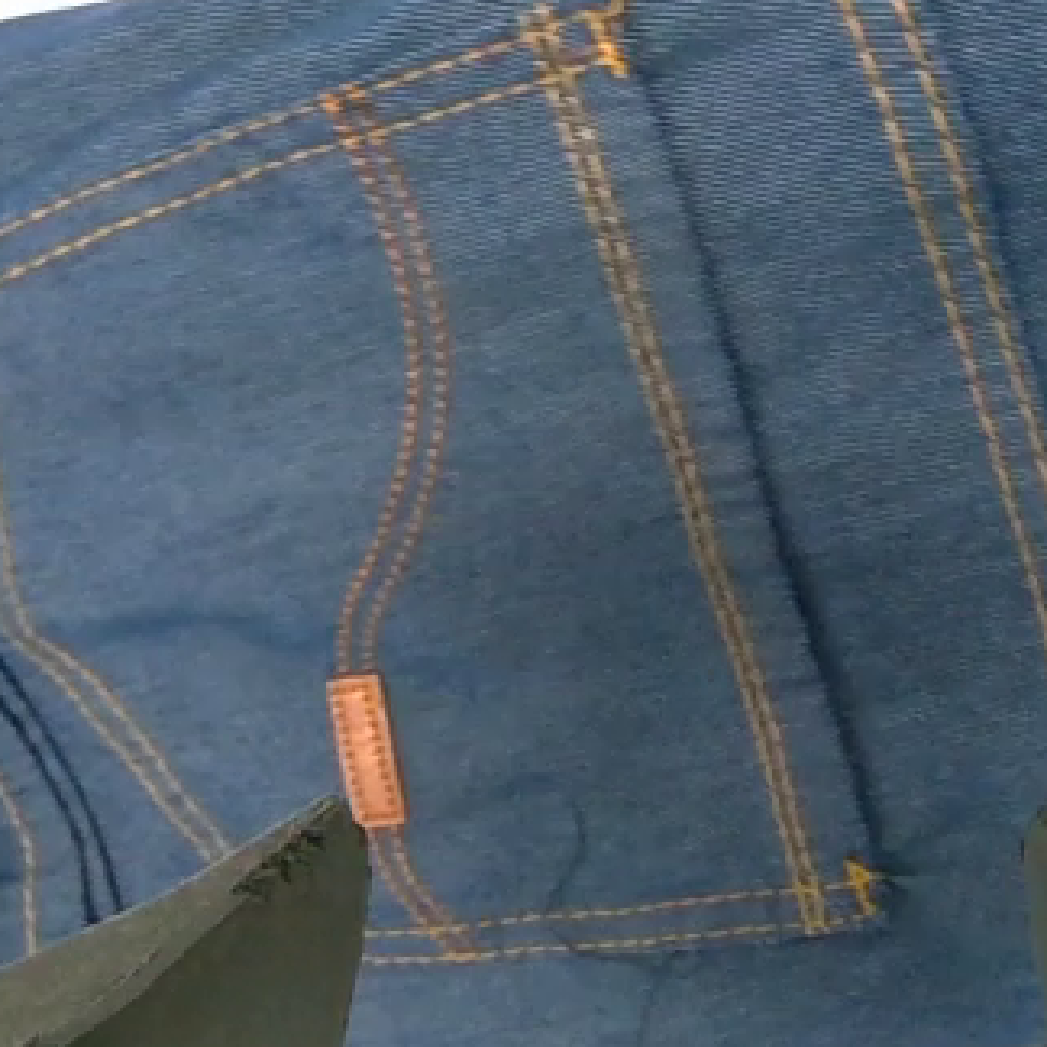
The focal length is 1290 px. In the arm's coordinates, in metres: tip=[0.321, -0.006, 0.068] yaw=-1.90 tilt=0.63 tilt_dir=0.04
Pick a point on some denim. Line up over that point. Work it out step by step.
Denim: pixel (628, 302)
Spot straight below the gripper: (767, 658)
Gap right in the image ≈ -0.019 m
Gap up in the image ≈ 0.056 m
Image right, in the arm's axes = (cos(yaw), sin(yaw)) = (cos(-1.90), sin(-1.90)) = (-0.323, -0.946)
Image up, in the arm's axes = (-sin(yaw), cos(yaw)) = (0.946, -0.323)
Move = gap right × image right + gap up × image up = -0.019 × (-0.323, -0.946) + 0.056 × (0.946, -0.323) = (0.059, 0.000) m
Goal = tip + move = (0.321, -0.006) + (0.059, 0.000) = (0.380, -0.006) m
Length of the move = √(0.059² + 0.000²) = 0.059 m
Lined up before moving (within 0.02 m)? 0.059 ≥ 0.02, so no
